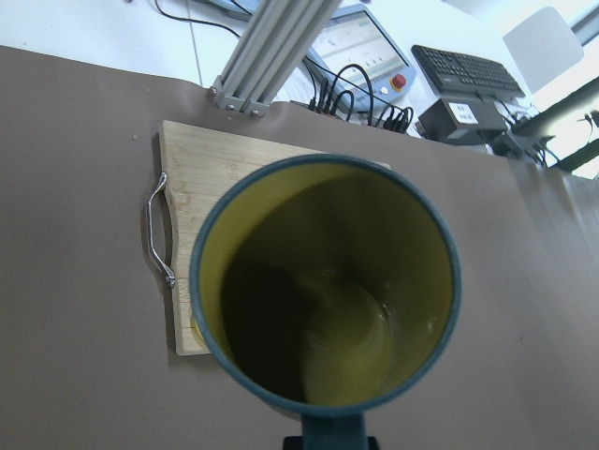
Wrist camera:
Point (335, 377) and point (108, 198): distance (centimetres)? No need to be exact. -> roughly 32 cm
Depth to point (318, 194), please. (Unit: centimetres) No need to be exact. -> roughly 15 cm
Tell me how far into the scene point (514, 261) sits, measured from the camera. (Unit: centimetres) No need to be exact. -> roughly 74 cm
Please report the distance between the lens and point (155, 109). (Unit: centimetres) No need to be exact. -> roughly 47 cm
i need the depth for point (335, 377)
(Unit: centimetres) No need to be exact. -> roughly 17 cm
